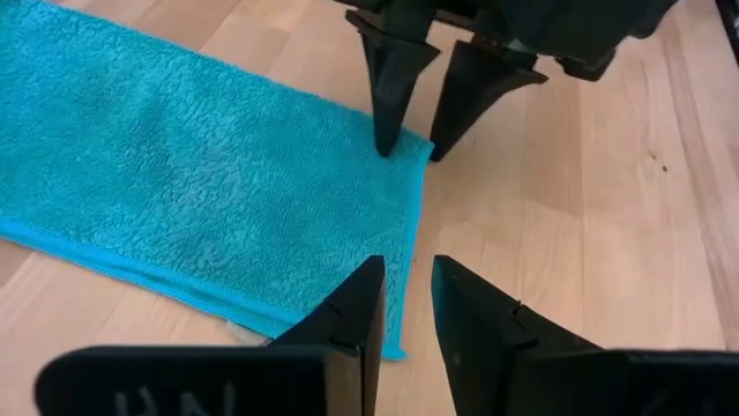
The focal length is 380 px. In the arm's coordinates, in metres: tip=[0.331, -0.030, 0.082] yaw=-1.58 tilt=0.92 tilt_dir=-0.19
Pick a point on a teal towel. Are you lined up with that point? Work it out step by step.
Teal towel: at (196, 179)
Going straight down, the gripper lands at: (354, 341)
Offset right in the image ≈ -0.090 m
Offset up in the image ≈ 0.079 m
Image right, in the arm's axes = (cos(yaw), sin(yaw)) = (cos(-1.58), sin(-1.58)) = (-0.009, -1.000)
Image up, in the arm's axes = (-sin(yaw), cos(yaw)) = (1.000, -0.009)
Move = offset right × image right + offset up × image up = -0.090 × (-0.009, -1.000) + 0.079 × (1.000, -0.009) = (0.080, 0.089) m
Target = tip + move = (0.331, -0.030) + (0.080, 0.089) = (0.411, 0.059) m
Distance to move = √(0.080² + 0.089²) = 0.120 m
Lined up (within 0.02 m)? 0.120 ≥ 0.02, so no
